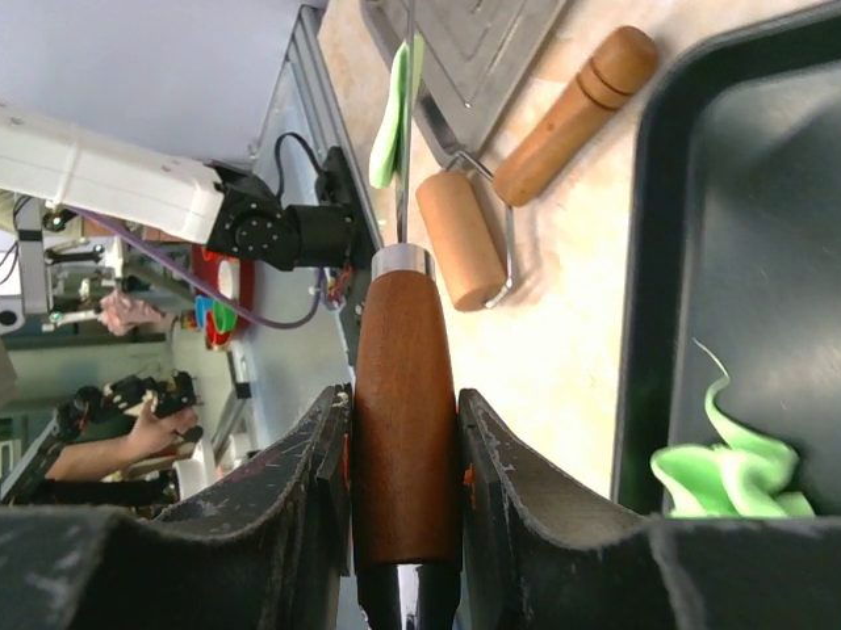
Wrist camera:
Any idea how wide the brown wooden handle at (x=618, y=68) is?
0.026 m
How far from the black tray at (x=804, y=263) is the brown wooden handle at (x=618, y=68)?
0.123 m
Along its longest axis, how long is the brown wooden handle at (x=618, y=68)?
0.115 m
